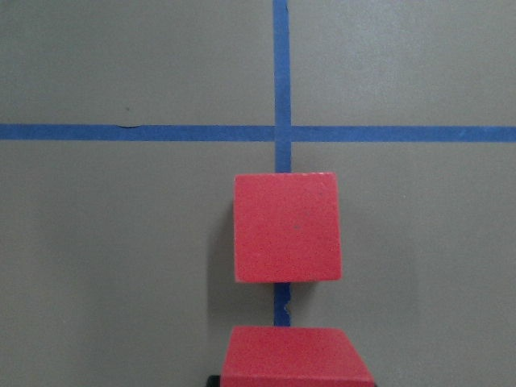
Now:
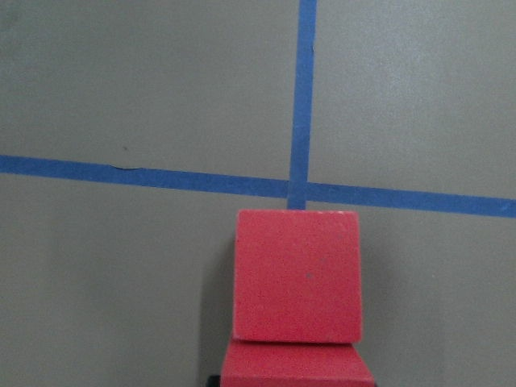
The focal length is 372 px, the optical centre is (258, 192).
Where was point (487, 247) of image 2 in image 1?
[448, 169]
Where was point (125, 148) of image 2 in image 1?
[127, 109]
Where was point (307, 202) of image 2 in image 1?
[292, 143]
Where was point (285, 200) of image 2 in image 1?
[273, 143]
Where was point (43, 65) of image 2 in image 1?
[44, 40]
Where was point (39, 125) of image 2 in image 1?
[48, 94]
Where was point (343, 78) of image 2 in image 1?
[316, 32]
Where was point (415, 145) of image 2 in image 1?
[382, 86]
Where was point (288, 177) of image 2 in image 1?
[274, 123]
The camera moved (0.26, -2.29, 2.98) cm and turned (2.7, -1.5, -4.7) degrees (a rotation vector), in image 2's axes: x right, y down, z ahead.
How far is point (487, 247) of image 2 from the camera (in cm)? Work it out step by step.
Same point in image 1: (448, 169)
Lens distortion: small
Without the rotation = (448, 169) rotated by (-2.7, 1.5, 4.7) degrees = (461, 203)
Disparity in y = 203 - 247 = -44 px
Pixels from centre = 203 - 192 = 11 px
Depth = (focal length * move down - pixels from centre * move ahead) / disparity = (372 * (-2.29) - 11 * 2.98) / (-44) = (-851.88 - 32.78) / (-44) = -884.66 / (-44) = 20.1 cm
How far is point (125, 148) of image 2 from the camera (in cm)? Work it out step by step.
Same point in image 1: (127, 109)
Lens distortion: small
Without the rotation = (127, 109) rotated by (-2.7, 1.5, 4.7) degrees = (145, 118)
Disparity in y = 118 - 148 = -30 px
Pixels from centre = 118 - 192 = -74 px
Depth = (focal length * move down - pixels from centre * move ahead) / disparity = (372 * (-2.29) - (-74) * 2.98) / (-30) = (-851.88 - (-220.52)) / (-30) = -631.36 / (-30) = 21.0 cm
